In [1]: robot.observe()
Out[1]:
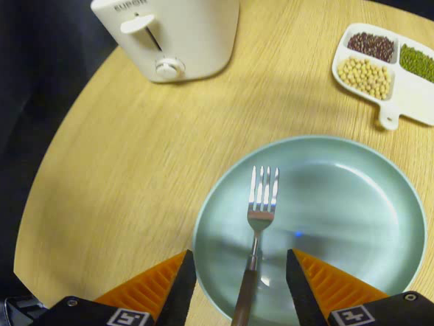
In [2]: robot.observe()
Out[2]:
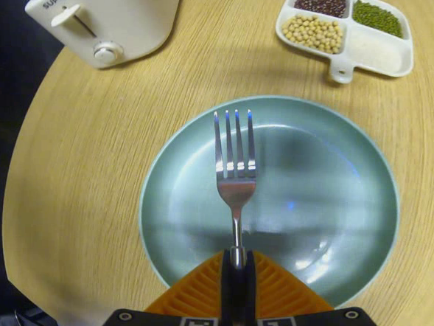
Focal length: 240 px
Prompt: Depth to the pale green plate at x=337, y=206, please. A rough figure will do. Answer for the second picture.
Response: 18 cm

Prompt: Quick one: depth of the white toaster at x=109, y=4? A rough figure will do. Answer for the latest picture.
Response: 17 cm

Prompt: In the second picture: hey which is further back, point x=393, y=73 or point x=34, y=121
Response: point x=34, y=121

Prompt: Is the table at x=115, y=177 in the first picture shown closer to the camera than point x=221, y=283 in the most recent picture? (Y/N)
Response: N

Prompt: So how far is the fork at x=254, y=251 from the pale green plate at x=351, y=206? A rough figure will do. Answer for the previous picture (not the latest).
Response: 10 cm

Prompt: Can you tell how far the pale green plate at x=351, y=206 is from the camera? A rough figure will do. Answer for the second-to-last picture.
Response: 20 cm

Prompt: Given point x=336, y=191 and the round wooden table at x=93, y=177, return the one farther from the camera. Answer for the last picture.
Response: the round wooden table at x=93, y=177

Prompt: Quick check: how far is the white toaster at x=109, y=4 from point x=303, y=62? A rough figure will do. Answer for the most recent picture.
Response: 22 cm

